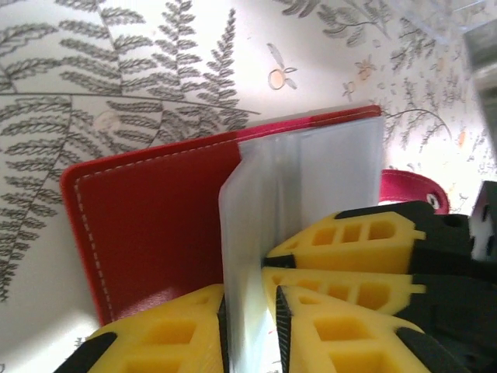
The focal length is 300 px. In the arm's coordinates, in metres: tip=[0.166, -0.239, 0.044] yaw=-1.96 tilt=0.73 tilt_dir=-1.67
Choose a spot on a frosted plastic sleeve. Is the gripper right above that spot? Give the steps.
Frosted plastic sleeve: pixel (311, 178)
Spot straight below the gripper: (237, 284)
Offset right in the image ≈ 0.058 m
Offset up in the image ≈ 0.024 m
Image right, in the arm's axes = (cos(yaw), sin(yaw)) = (cos(-1.96), sin(-1.96)) = (-0.379, -0.925)
Image up, in the arm's axes = (-sin(yaw), cos(yaw)) = (0.925, -0.379)
Move = offset right · image right + offset up · image up = 0.058 · (-0.379, -0.925) + 0.024 · (0.925, -0.379) = (0.000, -0.063) m
Goal = tip + move = (0.166, -0.239) + (0.000, -0.063) = (0.166, -0.302) m
Length of the move = √(0.000² + (-0.063)²) = 0.063 m
Lined up (within 0.02 m)? 0.063 ≥ 0.02, so no
